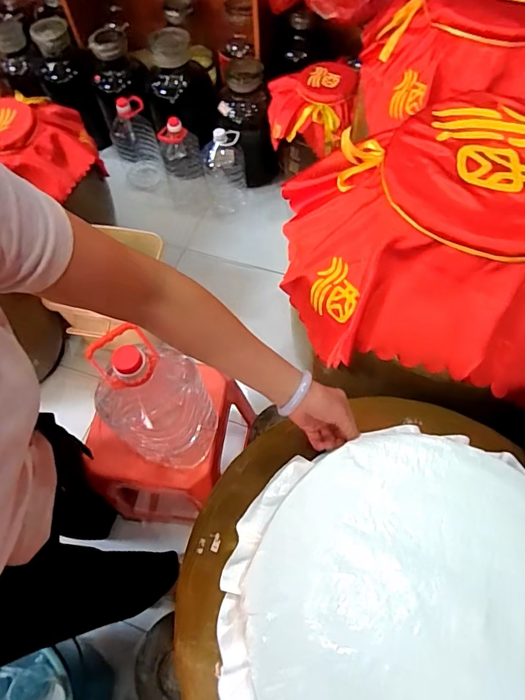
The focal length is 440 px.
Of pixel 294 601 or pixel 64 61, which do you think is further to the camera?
pixel 64 61

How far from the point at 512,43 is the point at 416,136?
419 millimetres

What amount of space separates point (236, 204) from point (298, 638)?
1.534 meters

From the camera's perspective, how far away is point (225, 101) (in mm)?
1506

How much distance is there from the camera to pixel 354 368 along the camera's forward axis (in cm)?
76.4

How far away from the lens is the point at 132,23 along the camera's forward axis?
166.6cm

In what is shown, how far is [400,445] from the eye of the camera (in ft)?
1.693

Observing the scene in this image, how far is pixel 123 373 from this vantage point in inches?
24.45

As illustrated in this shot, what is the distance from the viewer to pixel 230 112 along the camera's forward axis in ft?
4.940

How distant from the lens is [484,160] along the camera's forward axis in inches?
25.91

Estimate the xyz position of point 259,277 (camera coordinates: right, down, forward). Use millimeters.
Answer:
(-9, -264, 1596)

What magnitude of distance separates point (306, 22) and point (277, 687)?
1754mm

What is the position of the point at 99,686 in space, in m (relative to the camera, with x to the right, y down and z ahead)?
(-0.383, 0.791, 1.036)

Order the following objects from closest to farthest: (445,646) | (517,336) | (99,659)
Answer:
(445,646)
(517,336)
(99,659)

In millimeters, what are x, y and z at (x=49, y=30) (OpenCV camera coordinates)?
(-710, -1064, 1468)

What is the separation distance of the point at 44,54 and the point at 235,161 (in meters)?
0.813

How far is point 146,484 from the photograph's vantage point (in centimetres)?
88.1

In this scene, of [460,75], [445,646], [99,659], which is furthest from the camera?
[99,659]

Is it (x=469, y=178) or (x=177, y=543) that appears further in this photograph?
(x=177, y=543)

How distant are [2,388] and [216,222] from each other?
147.7cm

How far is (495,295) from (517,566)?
0.352 meters

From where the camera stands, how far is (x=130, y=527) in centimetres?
120.9

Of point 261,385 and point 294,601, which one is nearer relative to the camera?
point 294,601
